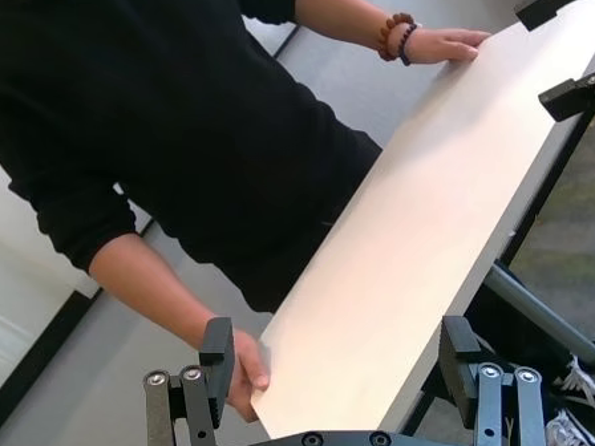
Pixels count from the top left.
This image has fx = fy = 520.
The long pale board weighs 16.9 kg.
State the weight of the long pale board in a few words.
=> 16.9 kg
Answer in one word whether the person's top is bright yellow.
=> No
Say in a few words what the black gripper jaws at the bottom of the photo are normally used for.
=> Gripping and holding objects
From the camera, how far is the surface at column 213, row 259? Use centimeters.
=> 89.6 cm
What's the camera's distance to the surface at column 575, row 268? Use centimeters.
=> 142.5 cm
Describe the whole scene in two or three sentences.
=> A person in a black long-sleeved top, with their face out of view, has both hands on a long, pale board that runs diagonally across the photo. Beaded bracelets are on one wrist, and the floor behind them is grey. Black gripper parts show at the bottom and at the upper right edge of the photo.
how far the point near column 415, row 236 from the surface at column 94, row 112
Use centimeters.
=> 45.4 cm
